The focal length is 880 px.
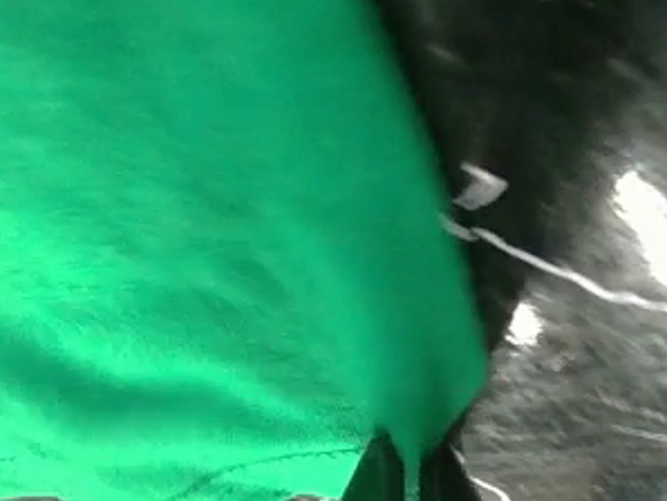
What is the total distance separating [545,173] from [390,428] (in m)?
0.059

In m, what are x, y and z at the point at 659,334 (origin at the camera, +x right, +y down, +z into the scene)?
(0.041, 0.011, 0.107)

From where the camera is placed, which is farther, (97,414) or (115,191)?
(97,414)

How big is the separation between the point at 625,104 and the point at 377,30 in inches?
0.92

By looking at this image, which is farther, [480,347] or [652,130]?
[480,347]

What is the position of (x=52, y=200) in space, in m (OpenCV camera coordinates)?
(-0.032, -0.006, 0.107)

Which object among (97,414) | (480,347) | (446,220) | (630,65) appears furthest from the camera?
(97,414)

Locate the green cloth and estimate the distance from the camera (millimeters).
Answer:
(39, 133), 98 millimeters

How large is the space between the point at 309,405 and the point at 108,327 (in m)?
0.031

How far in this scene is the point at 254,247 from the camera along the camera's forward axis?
0.349 feet

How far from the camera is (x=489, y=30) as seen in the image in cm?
7.7

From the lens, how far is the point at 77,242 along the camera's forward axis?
11.3 cm

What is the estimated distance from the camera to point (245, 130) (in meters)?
0.091

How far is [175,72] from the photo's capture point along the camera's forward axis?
0.286ft

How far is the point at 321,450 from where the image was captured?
0.469 ft

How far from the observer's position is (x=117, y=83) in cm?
9.0

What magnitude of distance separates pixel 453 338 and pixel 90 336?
0.174 feet

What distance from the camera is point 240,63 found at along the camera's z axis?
0.084 metres
